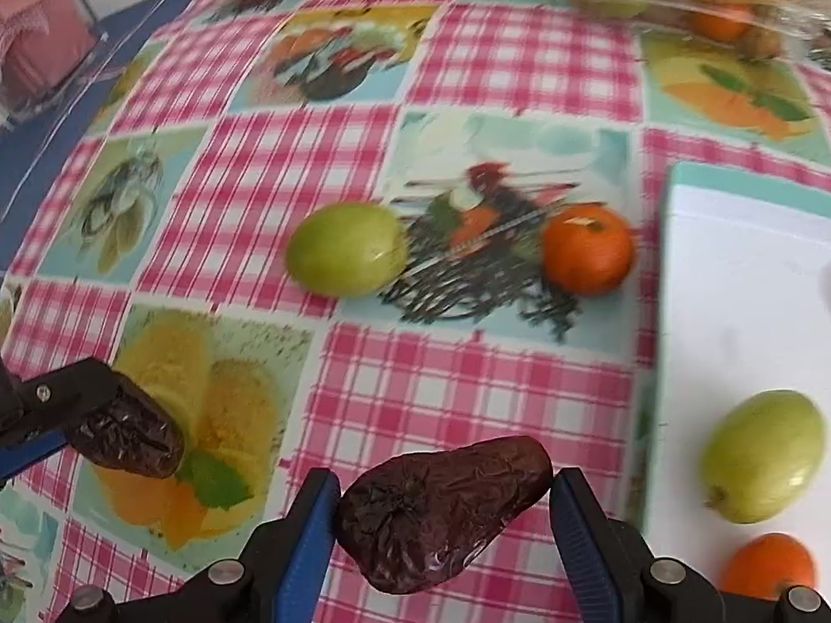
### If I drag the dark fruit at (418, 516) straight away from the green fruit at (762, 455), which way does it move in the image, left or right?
left

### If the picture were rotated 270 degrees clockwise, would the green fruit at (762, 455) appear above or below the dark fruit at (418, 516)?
above

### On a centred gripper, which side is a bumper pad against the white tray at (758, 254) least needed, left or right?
left

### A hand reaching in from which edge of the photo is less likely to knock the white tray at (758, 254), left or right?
left

